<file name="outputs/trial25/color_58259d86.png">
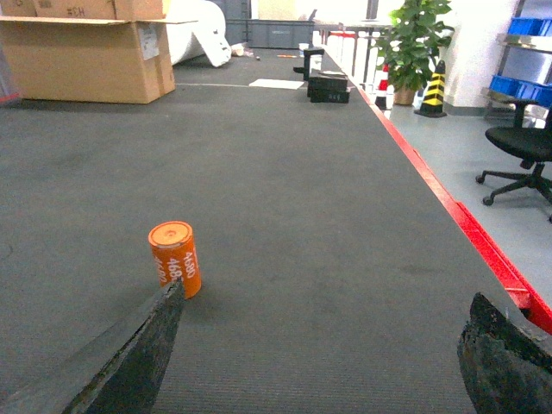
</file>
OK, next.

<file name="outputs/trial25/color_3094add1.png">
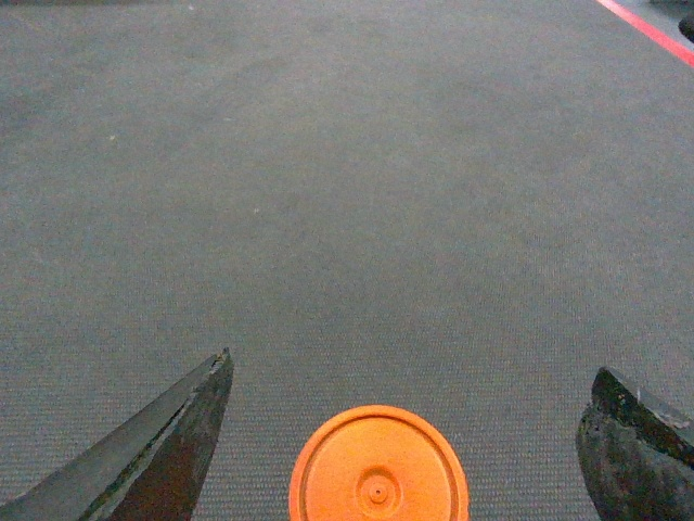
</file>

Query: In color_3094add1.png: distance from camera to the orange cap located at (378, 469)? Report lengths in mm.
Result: around 101 millimeters
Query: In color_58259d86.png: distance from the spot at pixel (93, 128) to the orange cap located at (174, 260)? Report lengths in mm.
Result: around 755 millimeters
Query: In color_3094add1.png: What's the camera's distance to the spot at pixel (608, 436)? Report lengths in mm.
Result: around 88 millimeters
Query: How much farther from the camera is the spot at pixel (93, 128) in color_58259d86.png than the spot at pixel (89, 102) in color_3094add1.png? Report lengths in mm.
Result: 461 millimeters
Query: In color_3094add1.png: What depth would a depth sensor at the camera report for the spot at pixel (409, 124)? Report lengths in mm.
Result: around 430 millimeters
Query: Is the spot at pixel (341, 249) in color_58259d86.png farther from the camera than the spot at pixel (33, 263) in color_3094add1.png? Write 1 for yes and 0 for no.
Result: 1
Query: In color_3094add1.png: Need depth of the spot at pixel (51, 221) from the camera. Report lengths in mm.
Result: around 319 millimeters
